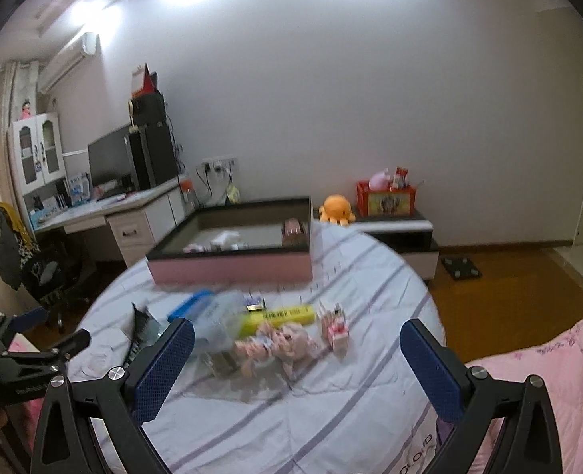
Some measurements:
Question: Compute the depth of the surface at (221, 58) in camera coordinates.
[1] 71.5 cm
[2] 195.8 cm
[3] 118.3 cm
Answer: [3] 118.3 cm

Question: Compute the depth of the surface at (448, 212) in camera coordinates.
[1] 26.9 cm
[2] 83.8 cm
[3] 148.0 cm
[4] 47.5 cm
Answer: [3] 148.0 cm

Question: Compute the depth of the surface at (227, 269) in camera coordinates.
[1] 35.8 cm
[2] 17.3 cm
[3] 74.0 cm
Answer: [1] 35.8 cm

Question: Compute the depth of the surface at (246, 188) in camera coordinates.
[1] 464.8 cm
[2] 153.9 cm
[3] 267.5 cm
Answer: [2] 153.9 cm

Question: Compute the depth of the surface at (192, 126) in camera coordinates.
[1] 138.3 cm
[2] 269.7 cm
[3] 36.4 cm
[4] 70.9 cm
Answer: [1] 138.3 cm

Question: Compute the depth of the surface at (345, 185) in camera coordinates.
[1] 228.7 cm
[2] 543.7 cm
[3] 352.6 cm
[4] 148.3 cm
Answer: [4] 148.3 cm

